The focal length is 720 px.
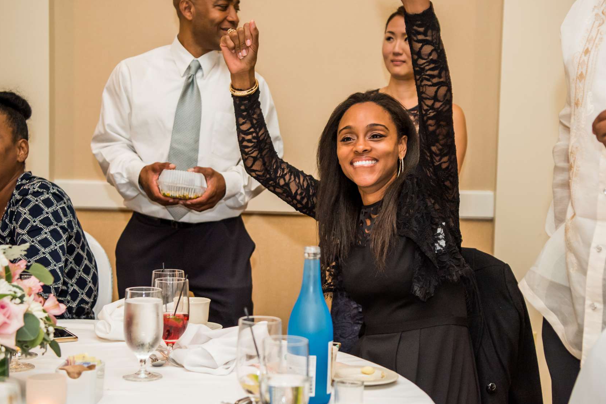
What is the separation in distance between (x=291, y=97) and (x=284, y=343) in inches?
98.4

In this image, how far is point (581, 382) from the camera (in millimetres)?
1163

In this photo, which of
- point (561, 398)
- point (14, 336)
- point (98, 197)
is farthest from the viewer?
point (98, 197)

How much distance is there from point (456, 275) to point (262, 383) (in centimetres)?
87

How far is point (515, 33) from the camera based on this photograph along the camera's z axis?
10.6 ft

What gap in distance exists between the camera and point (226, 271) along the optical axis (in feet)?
9.27

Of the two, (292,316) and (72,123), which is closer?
(292,316)

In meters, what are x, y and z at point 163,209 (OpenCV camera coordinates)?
(-0.53, 0.03, 2.77)

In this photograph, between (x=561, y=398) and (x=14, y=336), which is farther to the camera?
(x=561, y=398)

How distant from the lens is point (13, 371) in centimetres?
137

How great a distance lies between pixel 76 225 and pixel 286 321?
158cm

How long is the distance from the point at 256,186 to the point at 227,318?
1.73 feet

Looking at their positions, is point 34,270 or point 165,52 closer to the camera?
point 34,270

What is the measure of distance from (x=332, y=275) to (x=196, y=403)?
29.7 inches

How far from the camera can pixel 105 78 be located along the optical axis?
11.6 ft

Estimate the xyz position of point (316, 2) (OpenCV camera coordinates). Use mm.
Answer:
(66, -959, 3462)

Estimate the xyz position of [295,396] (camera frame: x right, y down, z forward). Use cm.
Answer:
(-1, 26, 97)

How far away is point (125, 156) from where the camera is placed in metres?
2.81

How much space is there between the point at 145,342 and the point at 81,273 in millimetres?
964

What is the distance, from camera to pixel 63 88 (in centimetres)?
357

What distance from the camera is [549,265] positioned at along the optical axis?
1.63 meters

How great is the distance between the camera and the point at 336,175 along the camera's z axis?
81.3 inches

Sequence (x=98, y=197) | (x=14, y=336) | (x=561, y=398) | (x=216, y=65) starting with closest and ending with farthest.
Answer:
(x=14, y=336) → (x=561, y=398) → (x=216, y=65) → (x=98, y=197)
